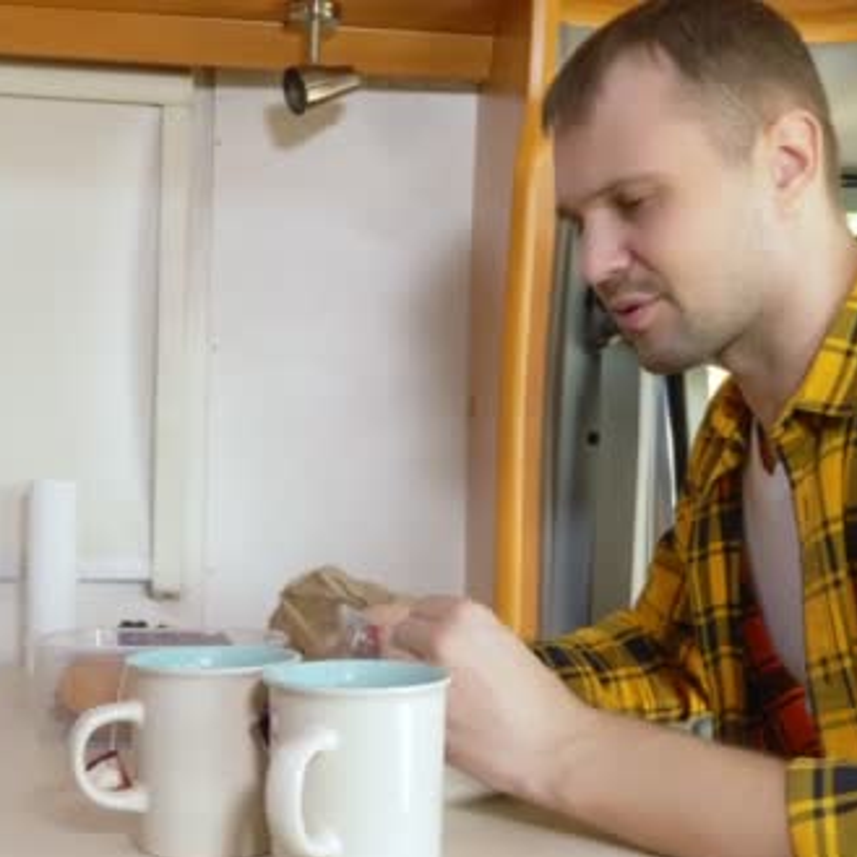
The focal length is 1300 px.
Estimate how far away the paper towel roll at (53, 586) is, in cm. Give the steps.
Edge pixels: (32, 482), (30, 670)
True size: about 21.2 cm
Apparent size = sqrt((32 - 30)^2 + (670 - 482)^2) = 188 px
Distance from the camera = focal length * true size / apparent size = 1300 * 21.2 / 188 = 146.6 cm
